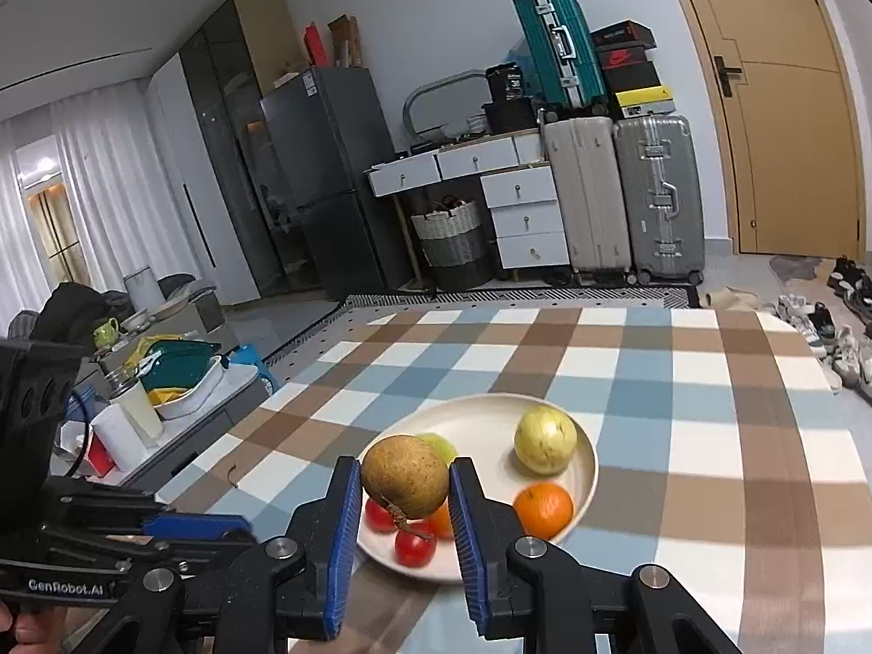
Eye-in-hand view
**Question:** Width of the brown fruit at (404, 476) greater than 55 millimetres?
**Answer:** No.

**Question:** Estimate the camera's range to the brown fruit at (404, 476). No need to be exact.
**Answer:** 114 millimetres.

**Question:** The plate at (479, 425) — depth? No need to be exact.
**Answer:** 377 millimetres.

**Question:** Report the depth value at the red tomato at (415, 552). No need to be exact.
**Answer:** 249 millimetres.

